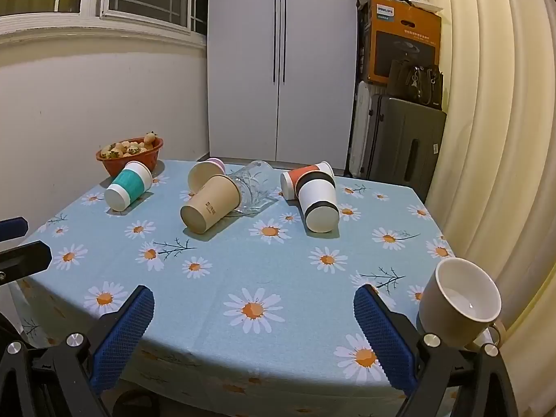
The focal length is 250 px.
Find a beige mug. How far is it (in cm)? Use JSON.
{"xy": [454, 317], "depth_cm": 16.7}
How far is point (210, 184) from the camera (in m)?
0.398
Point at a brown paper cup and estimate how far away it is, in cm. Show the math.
Position in the image: (217, 198)
Edge pixels: (188, 227), (233, 182)
Size in pixels = sqrt((233 - 188)^2 + (227 - 182)^2) = 64 px
Actual size ≈ 10.1 cm
Distance = focal length * actual size / size in pixels = 250 * 10.1 / 64 = 39.5 cm
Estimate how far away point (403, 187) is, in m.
0.558
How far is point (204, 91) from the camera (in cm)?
161.4
